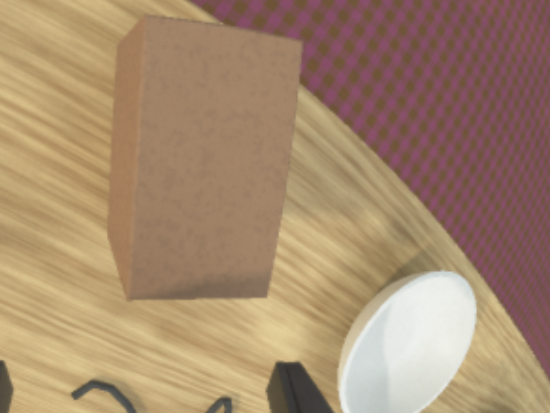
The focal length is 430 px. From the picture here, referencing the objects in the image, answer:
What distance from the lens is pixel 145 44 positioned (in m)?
0.097

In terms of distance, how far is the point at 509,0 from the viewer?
3.663 ft

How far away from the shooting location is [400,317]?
0.243 m

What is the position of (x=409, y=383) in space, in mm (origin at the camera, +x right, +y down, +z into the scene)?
(89, 103, 249)

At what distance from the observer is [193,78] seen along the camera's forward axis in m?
0.104

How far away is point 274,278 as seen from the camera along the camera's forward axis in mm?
202

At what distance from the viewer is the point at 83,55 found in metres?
0.144

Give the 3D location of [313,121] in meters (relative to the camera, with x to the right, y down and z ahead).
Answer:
(0.018, -0.037, 0.192)

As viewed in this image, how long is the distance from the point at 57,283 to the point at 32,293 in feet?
0.037

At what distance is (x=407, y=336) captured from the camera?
0.251 m

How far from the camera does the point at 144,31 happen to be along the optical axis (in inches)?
3.80
